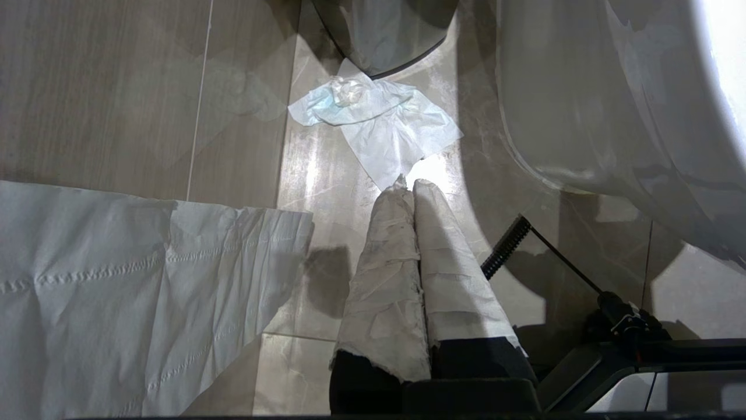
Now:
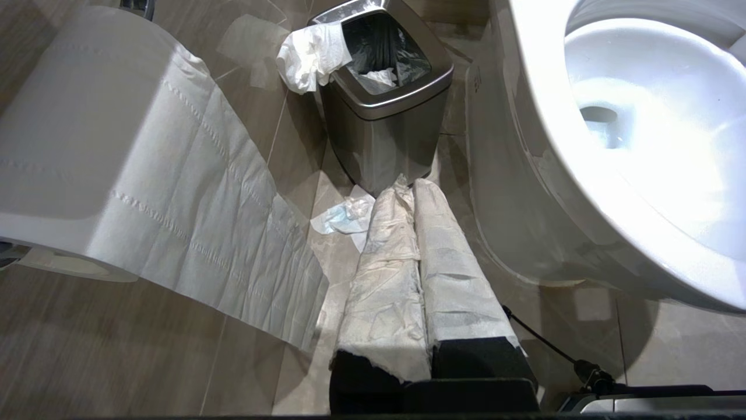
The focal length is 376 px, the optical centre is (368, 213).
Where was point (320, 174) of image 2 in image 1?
[297, 40]
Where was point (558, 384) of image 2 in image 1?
[571, 303]
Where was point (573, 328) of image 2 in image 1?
[597, 241]
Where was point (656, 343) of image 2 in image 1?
[685, 258]
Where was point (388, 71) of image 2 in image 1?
out of view
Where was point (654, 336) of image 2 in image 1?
[685, 251]
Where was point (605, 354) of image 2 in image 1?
[627, 268]
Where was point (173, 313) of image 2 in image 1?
hidden
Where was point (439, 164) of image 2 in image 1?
[458, 26]
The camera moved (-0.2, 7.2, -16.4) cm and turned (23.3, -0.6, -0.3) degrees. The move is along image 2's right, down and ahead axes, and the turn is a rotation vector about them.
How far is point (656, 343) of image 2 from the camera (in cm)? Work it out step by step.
In image 1: (685, 258)
Lens distortion: too large to triangulate
Estimated depth: about 71.3 cm
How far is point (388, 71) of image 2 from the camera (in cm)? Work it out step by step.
In image 1: out of view, so can't triangulate
Estimated depth: about 74.0 cm
